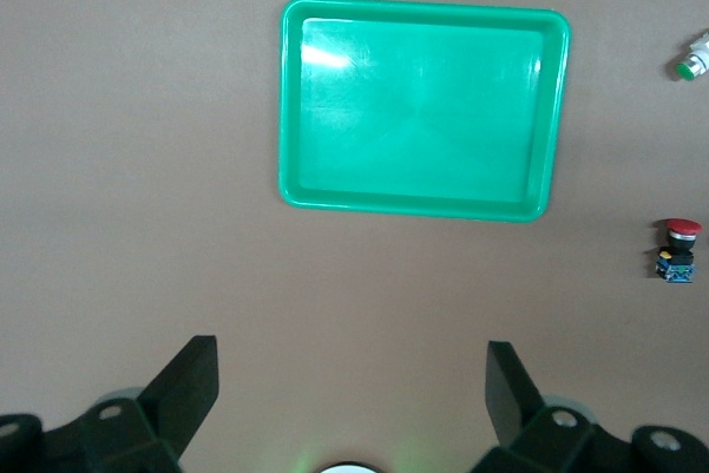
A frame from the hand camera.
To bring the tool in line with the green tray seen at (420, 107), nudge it right.
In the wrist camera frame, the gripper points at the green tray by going up.
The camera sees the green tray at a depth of 57.2 cm.
